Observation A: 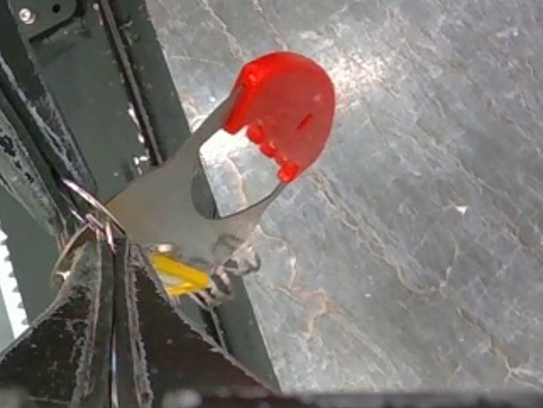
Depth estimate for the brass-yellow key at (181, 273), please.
It's 18.1 cm away.
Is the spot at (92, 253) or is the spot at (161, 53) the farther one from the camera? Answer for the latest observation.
That's the spot at (161, 53).
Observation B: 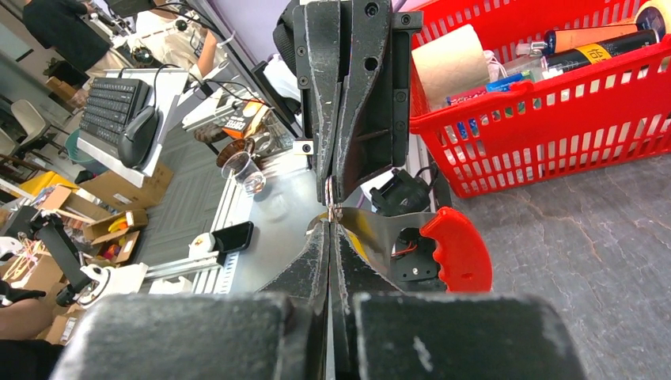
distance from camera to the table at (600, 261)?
The depth is 46.7 cm.
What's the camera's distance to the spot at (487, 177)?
Estimated at 56.4 cm.
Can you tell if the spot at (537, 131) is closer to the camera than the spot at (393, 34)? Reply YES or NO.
NO
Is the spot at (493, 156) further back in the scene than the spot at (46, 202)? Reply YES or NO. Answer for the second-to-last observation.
YES
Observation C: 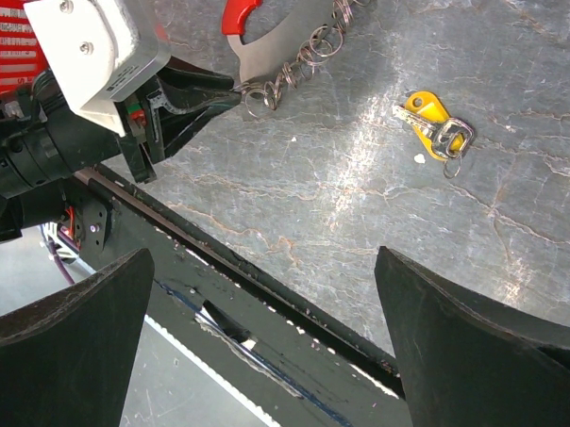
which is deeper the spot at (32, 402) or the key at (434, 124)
I think the key at (434, 124).
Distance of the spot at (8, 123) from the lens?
About 21.1 cm.
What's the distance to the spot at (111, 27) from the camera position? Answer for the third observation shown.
15.6 cm from the camera.
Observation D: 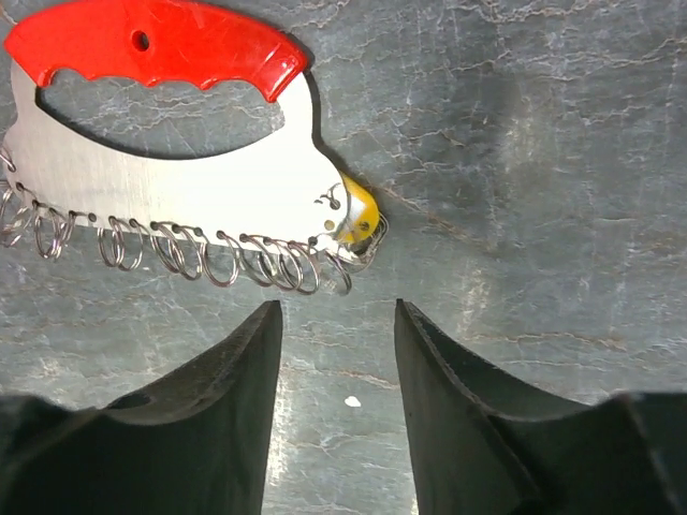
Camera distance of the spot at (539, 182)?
15.6 cm, roughly.
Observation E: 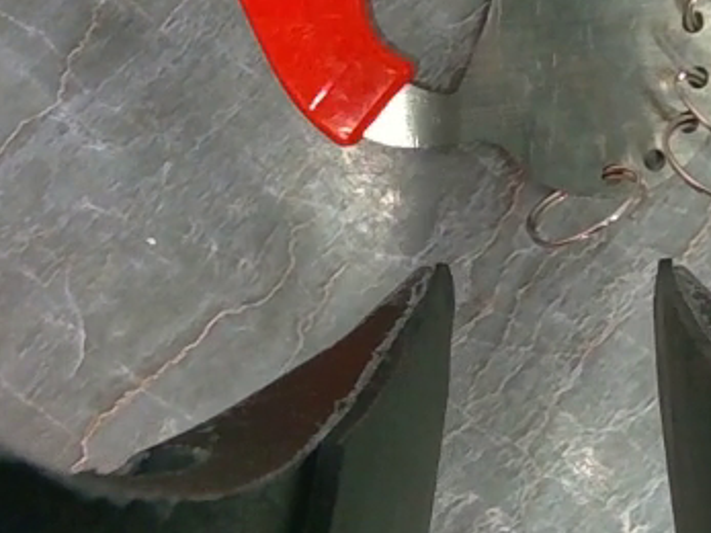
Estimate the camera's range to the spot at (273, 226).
17.8 cm or so.
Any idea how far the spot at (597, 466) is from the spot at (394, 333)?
Looks like 8.6 cm.
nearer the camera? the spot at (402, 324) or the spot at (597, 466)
Pretty sure it's the spot at (402, 324).
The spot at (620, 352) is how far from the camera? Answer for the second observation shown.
That's 40.5 cm.
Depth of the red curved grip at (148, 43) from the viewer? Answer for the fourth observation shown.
About 16.5 cm.
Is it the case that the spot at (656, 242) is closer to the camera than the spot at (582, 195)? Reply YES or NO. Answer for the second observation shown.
YES
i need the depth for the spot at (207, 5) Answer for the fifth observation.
Around 16.9 cm.
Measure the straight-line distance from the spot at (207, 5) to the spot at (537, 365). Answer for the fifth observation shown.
The distance is about 9.3 cm.
